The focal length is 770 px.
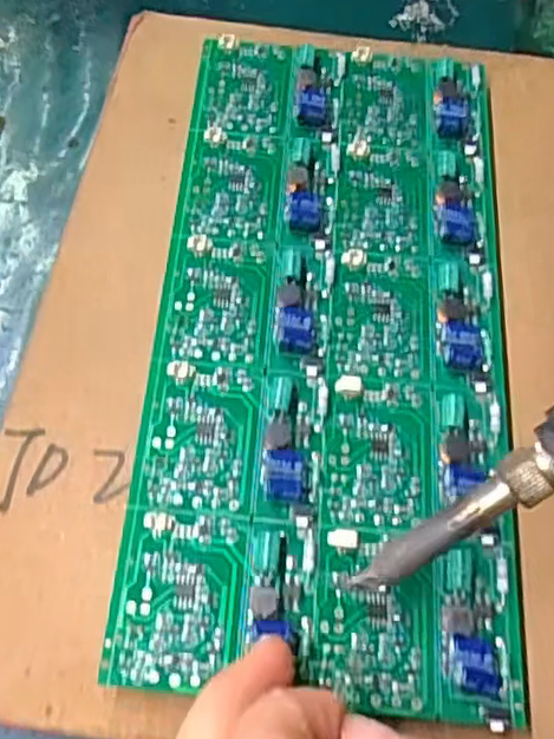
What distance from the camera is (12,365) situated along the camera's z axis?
0.841ft

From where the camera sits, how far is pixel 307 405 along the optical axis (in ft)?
0.745

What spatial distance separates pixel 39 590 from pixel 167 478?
1.79 inches

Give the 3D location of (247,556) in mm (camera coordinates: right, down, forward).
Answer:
(-8, 50, 208)

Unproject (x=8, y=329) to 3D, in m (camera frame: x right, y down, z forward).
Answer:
(-0.093, -0.014, 0.262)

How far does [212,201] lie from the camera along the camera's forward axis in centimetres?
25.5

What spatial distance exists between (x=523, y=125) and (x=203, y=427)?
0.564 feet

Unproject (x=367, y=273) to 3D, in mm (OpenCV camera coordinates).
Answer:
(29, -31, 247)

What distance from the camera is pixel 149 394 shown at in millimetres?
226

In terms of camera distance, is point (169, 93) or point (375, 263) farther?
point (169, 93)

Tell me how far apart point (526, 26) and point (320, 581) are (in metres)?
0.560

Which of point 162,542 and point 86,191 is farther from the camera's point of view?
point 86,191

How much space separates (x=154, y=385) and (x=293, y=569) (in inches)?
2.61

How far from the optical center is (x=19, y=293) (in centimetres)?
26.8

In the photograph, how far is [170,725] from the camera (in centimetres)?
20.0

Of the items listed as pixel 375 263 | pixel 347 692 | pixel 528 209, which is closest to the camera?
pixel 347 692

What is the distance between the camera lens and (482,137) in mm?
273

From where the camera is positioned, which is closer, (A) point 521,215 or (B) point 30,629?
(B) point 30,629

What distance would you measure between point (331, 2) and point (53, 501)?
249mm

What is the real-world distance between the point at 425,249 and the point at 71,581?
149 millimetres

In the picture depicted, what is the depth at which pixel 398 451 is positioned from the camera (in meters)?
0.223

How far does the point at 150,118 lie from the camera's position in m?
0.282

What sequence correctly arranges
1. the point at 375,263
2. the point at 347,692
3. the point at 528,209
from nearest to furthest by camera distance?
the point at 347,692
the point at 375,263
the point at 528,209
